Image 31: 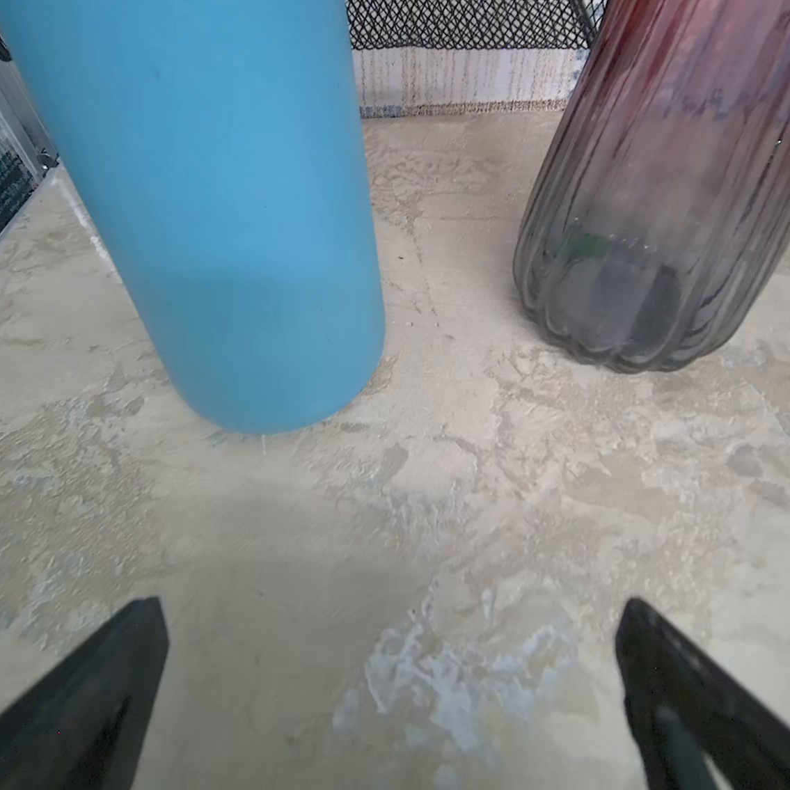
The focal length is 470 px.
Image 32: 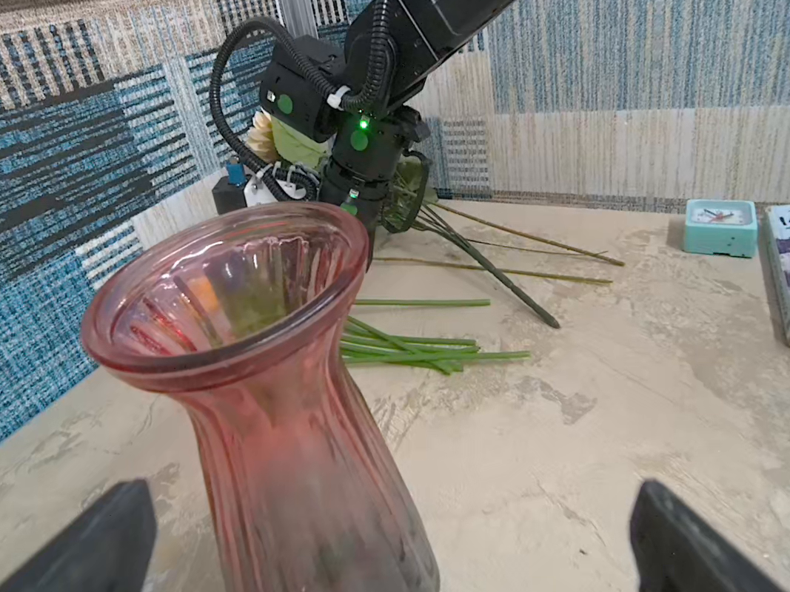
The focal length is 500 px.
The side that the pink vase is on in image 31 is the right.
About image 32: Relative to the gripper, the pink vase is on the left.
